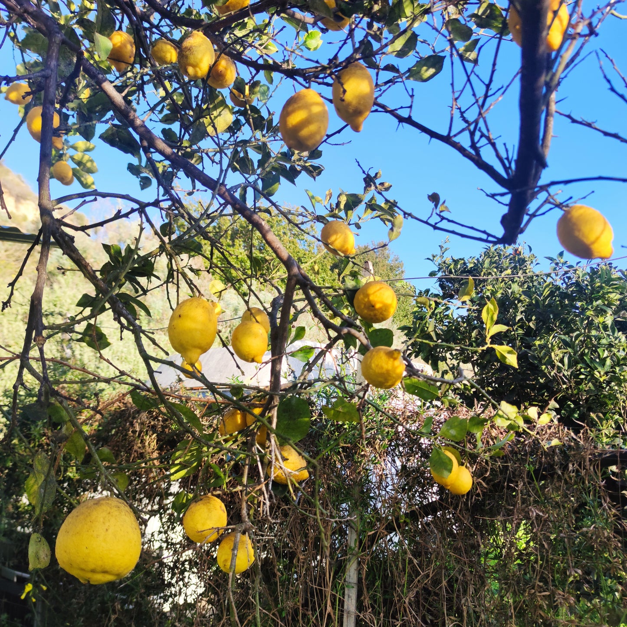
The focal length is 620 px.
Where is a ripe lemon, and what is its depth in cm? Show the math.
Location: (99, 541)
Endpoints: (70, 573), (129, 507)
Span in pixels = √((129 - 70)² + (573 - 507)²) = 89 px
True span ≈ 8.1 cm
Depth = focal length × true span / span in pixels = 620 × 8.1 / 89 = 56.4 cm
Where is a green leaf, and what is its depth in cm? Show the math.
Location: (293, 418)
Endpoints: (291, 439), (295, 396)
Span in pixels = √((295 - 291)² + (439 - 396)²) = 43 px
True span ≈ 5.4 cm
Depth = focal length × true span / span in pixels = 620 × 5.4 / 43 = 77.9 cm
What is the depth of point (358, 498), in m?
1.052
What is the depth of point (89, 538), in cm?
55.0
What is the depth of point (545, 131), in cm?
31.9
